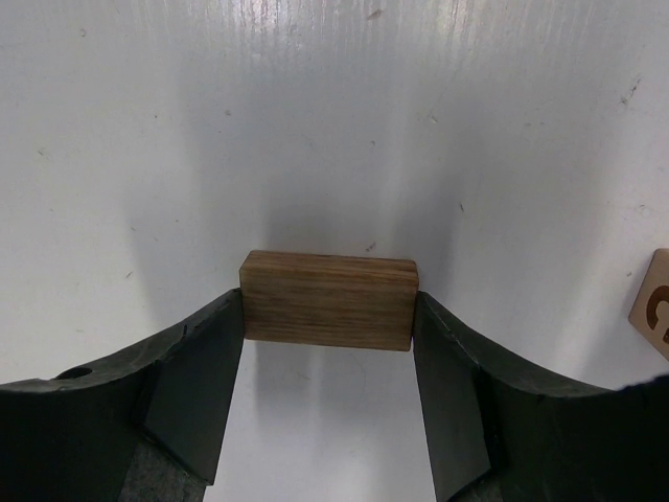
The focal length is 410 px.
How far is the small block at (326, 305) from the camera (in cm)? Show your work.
Real size ≈ 3.1 cm
Edges: (324, 344), (330, 257)
Size in the image = √((330 - 324)² + (344 - 257)²) = 87 px
Distance = focal length · real size / size in the image = 410 · 3.1 / 87 = 14.6 cm
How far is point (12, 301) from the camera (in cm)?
16.5
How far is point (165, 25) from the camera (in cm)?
11.9
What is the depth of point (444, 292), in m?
0.149
